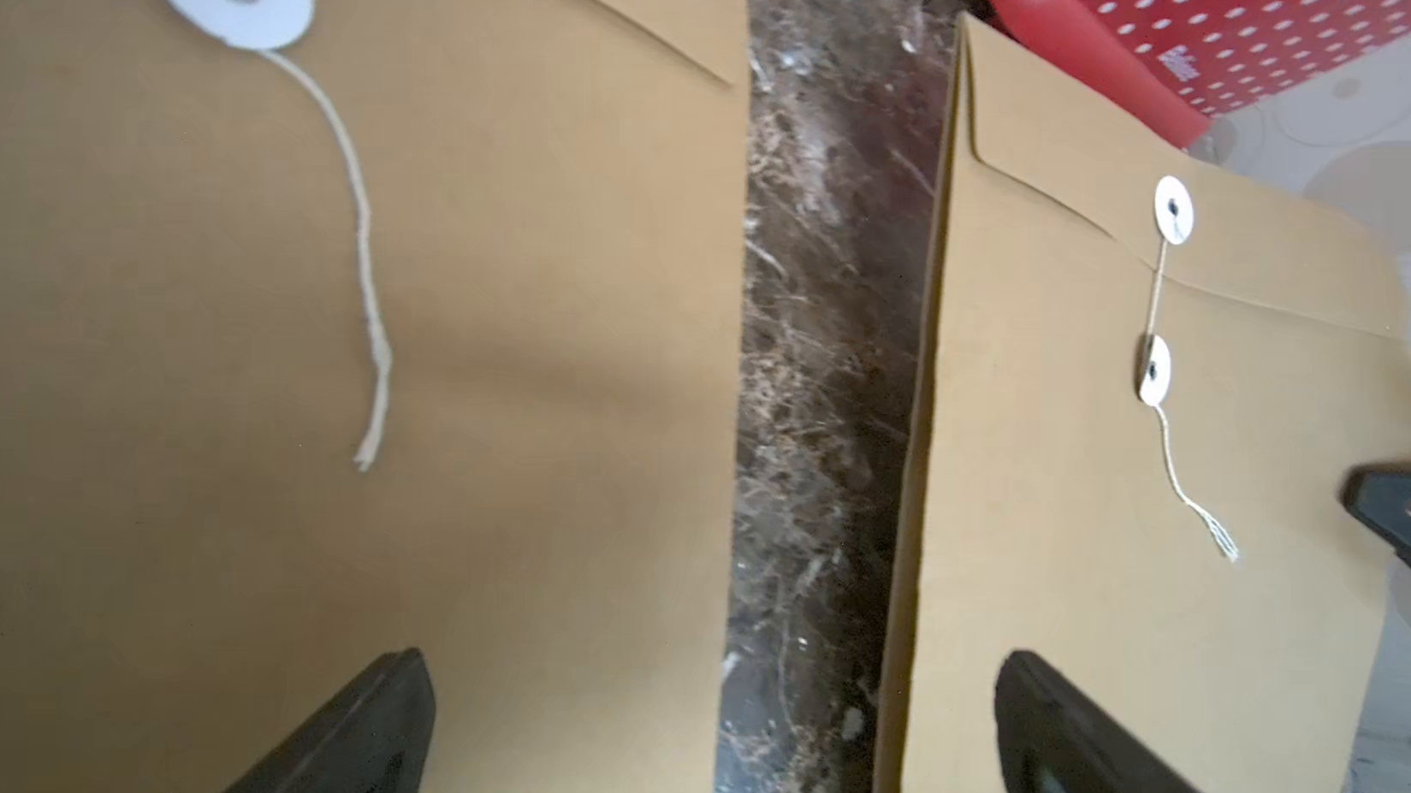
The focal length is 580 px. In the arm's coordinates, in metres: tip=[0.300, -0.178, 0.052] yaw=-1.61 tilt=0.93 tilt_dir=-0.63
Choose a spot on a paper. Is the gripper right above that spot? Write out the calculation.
Paper: pixel (157, 566)
Where the gripper would land: (600, 644)
Gap right in the image ≈ -0.076 m
Gap up in the image ≈ 0.018 m
Image right, in the arm's axes = (cos(yaw), sin(yaw)) = (cos(-1.61), sin(-1.61)) = (-0.039, -0.999)
Image up, in the arm's axes = (-sin(yaw), cos(yaw)) = (0.999, -0.039)
Move = gap right · image right + gap up · image up = -0.076 · (-0.039, -0.999) + 0.018 · (0.999, -0.039) = (0.021, 0.075) m
Target = tip + move = (0.300, -0.178) + (0.021, 0.075) = (0.321, -0.103) m
Length of the move = √(0.021² + 0.075²) = 0.078 m
Lined up (within 0.02 m)? 0.078 ≥ 0.02, so no
